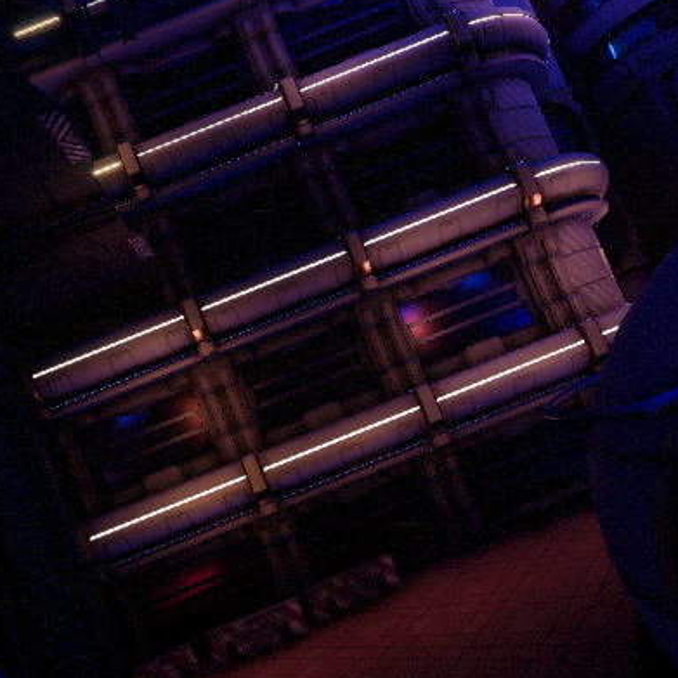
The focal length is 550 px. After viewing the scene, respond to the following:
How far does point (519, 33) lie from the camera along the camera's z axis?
60.0 ft

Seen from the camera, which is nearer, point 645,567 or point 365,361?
point 645,567

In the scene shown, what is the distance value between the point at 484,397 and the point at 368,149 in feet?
26.9

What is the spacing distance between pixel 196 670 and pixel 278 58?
56.2 feet

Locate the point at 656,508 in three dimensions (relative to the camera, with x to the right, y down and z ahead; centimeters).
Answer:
(296, 165, 550)

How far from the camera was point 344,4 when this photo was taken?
18747 millimetres

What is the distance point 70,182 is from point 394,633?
10.8 m

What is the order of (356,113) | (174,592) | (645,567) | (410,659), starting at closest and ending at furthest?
(645,567), (410,659), (174,592), (356,113)

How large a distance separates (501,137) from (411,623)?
542 inches

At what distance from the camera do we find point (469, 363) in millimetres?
16675

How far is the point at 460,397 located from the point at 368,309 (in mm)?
3562

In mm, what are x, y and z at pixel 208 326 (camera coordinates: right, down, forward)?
(-3632, -264, 15152)

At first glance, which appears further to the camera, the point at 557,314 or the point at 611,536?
the point at 557,314

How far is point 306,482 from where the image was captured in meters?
15.0

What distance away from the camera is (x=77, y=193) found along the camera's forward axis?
977 cm

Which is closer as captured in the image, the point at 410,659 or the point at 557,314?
the point at 410,659

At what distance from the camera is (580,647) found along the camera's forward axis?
8.52 meters

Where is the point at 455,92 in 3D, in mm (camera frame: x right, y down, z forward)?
(3207, -6961, 18010)

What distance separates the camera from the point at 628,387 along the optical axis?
20.2ft

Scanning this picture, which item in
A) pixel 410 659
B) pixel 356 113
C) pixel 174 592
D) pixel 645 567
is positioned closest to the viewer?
pixel 645 567

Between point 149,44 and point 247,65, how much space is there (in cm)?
289

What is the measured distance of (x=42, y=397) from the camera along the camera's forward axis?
14283 mm

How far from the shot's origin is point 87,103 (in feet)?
55.2
